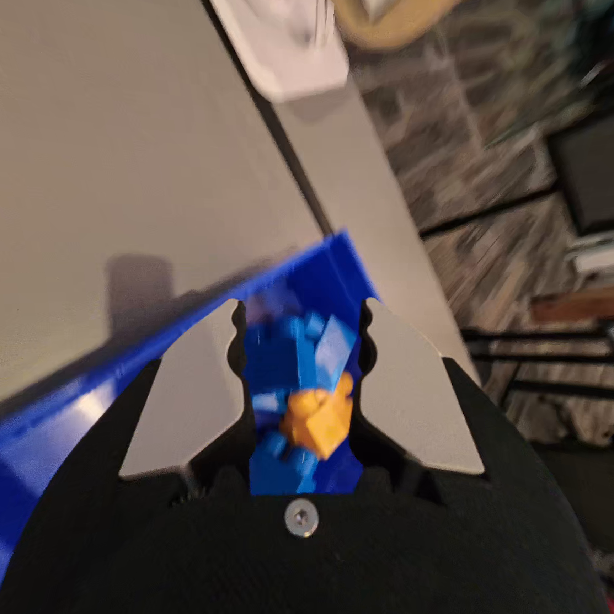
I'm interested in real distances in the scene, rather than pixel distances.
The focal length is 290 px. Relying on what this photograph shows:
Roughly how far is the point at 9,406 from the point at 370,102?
1.877m

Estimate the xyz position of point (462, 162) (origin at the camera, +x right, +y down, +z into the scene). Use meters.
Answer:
(1.099, -1.011, 2.076)

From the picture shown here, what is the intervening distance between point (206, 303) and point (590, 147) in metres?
0.713

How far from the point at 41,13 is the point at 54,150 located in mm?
106

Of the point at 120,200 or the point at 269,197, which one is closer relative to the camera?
the point at 120,200

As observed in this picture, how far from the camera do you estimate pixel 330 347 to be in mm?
265

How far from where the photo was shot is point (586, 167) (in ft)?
1.806

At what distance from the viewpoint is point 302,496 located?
0.171 feet

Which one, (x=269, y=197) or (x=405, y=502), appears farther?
(x=269, y=197)

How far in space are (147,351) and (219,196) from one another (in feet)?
0.631

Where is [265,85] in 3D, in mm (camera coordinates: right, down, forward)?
(-47, -245, 329)

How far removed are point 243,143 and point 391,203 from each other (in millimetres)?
234

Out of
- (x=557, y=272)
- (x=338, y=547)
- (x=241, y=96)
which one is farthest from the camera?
(x=557, y=272)

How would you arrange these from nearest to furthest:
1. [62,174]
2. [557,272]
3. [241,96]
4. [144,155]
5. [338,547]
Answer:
[338,547] < [62,174] < [144,155] < [241,96] < [557,272]

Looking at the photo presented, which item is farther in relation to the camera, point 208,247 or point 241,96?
point 241,96

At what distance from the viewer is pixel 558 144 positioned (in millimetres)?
550

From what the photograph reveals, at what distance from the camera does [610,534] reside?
32.33 inches

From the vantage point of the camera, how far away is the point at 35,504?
0.609 ft

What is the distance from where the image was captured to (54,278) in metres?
0.213

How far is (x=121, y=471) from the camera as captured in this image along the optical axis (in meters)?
0.059

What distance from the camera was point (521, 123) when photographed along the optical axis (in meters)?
2.787

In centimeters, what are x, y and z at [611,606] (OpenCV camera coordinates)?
(279.4, 276.0, 253.0)

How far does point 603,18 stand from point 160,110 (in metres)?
6.694
